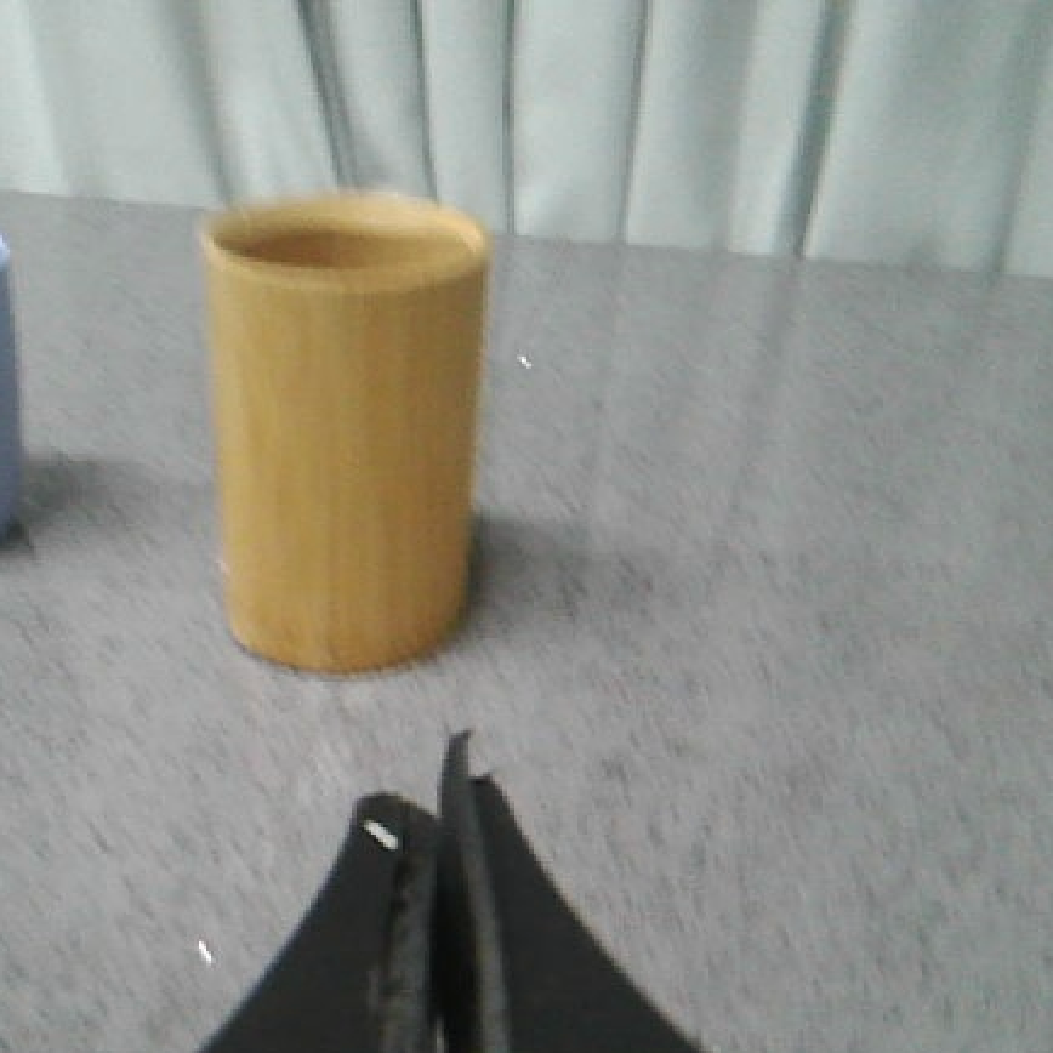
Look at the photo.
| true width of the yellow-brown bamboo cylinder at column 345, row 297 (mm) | 74 |
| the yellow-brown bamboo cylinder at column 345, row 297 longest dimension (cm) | 14.6 |
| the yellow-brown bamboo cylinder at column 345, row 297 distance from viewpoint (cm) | 30.4 |
